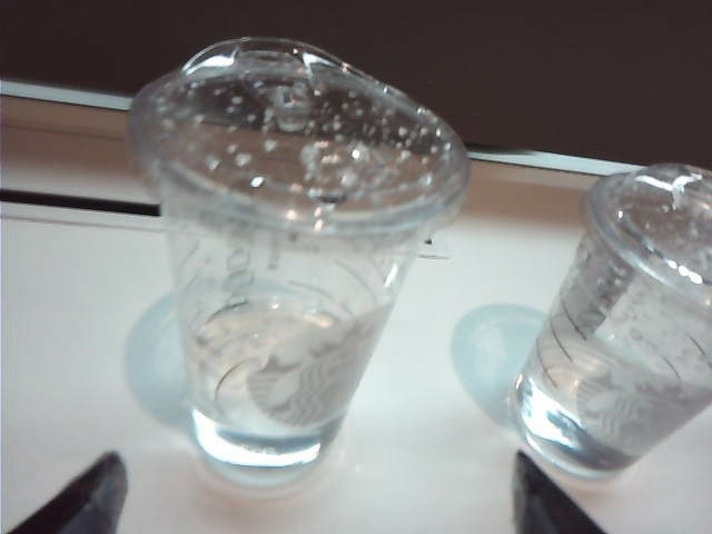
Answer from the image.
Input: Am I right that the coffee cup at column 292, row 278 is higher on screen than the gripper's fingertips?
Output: yes
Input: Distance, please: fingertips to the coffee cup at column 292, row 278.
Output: 5.4cm
